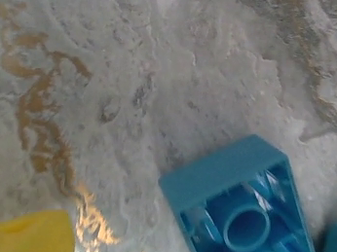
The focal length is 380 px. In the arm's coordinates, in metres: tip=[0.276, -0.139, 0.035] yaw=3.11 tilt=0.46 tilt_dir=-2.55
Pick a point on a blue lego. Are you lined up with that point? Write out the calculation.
Blue lego: at (247, 228)
Where the gripper would land: (212, 224)
Offset right in the image ≈ 0.009 m
Offset up in the image ≈ -0.003 m
Image right, in the arm's axes = (cos(yaw), sin(yaw)) = (cos(3.11), sin(3.11)) = (-1.000, 0.032)
Image up, in the arm's axes = (-sin(yaw), cos(yaw)) = (-0.032, -1.000)
Move = offset right × image right + offset up × image up = 0.009 × (-1.000, 0.032) + (-0.003) × (-0.032, -1.000) = (-0.009, 0.003) m
New position = tip + move = (0.276, -0.139) + (-0.009, 0.003) = (0.267, -0.136) m
Length of the move = √((-0.009)² + 0.003²) = 0.009 m
Lined up (within 0.02 m)? 0.009 < 0.02, so yes
